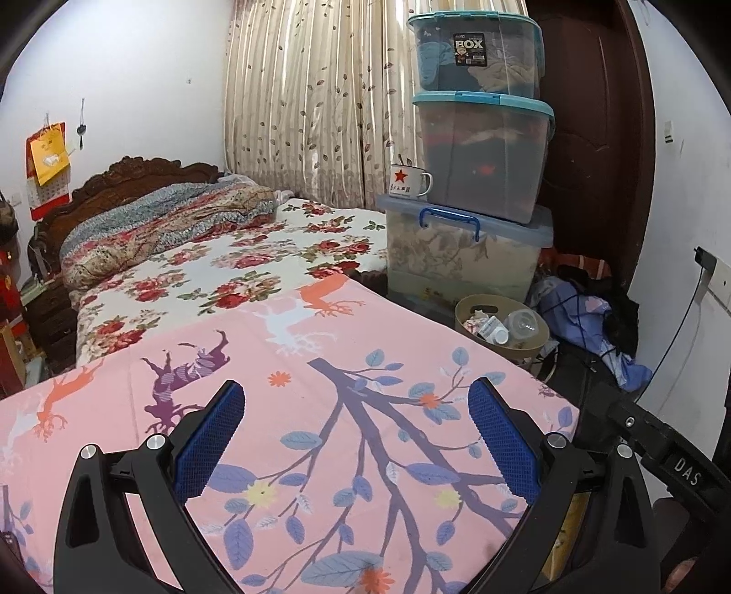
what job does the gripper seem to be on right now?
It's not clear, since the open gripper is just over a pink printed cloth and holding nothing, though it may be about to handle the bedding.
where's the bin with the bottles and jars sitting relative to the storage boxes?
It's next to the bottom storage box, just in front and to the right of it.
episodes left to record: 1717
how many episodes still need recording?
1717 episodes
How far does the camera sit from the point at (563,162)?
0.994 m
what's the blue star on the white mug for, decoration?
The star on the mug is red, not blue, and it looks like decoration.
